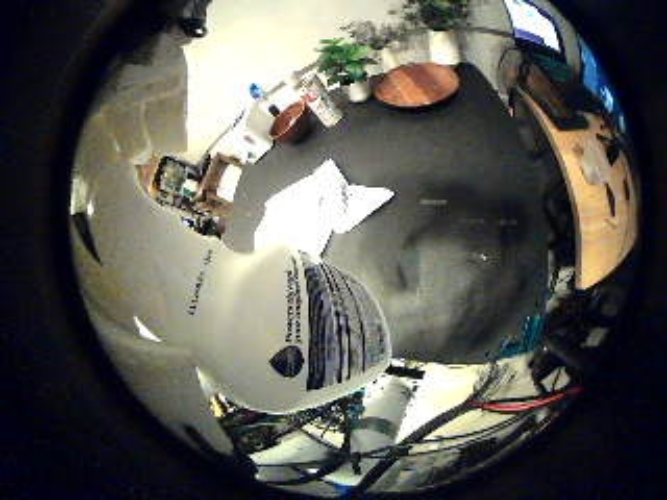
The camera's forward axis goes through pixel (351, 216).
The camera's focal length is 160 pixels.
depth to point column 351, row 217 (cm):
34.4
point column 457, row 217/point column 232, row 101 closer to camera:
point column 457, row 217
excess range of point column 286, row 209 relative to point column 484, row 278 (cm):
19.9
